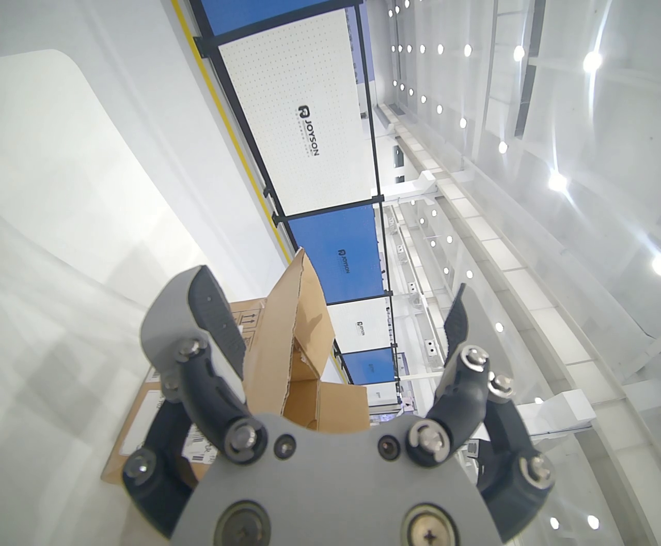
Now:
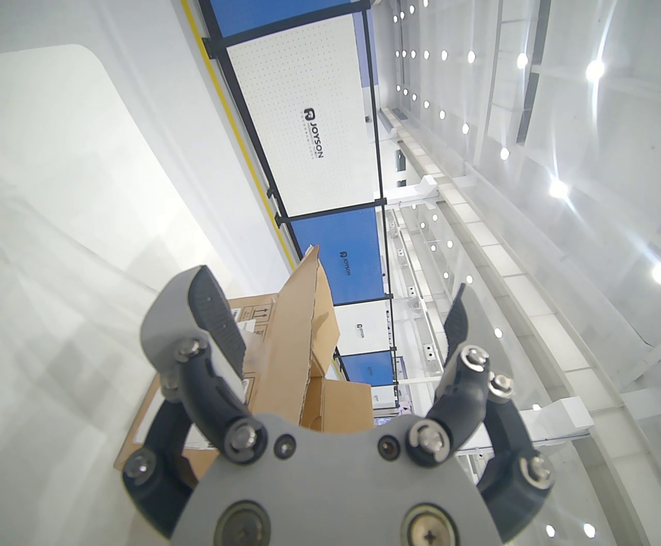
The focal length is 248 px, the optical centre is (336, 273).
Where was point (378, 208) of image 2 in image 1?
[375, 205]
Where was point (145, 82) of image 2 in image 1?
[136, 84]
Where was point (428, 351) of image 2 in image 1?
[430, 347]
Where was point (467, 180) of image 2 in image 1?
[466, 174]
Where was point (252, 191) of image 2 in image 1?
[248, 190]
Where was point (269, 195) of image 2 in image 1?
[266, 194]
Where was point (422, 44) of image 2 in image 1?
[418, 39]
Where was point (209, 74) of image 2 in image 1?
[202, 73]
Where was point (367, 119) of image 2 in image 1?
[363, 115]
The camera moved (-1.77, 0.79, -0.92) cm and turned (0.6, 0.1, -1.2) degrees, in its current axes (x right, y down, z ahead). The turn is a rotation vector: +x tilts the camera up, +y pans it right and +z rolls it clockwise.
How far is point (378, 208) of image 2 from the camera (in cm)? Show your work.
In image 1: (375, 205)
Lens distortion: small
Corrected for the turn = (375, 205) rotated by (-0.6, -0.1, 1.2) degrees = (376, 209)
Parallax in x = 376 - 378 = -2 px, too small to triangulate
Depth by eye ~ 271.8 cm
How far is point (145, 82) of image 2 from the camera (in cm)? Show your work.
In image 1: (136, 84)
Lens distortion: too large to triangulate
Depth by eye ~ 112.0 cm
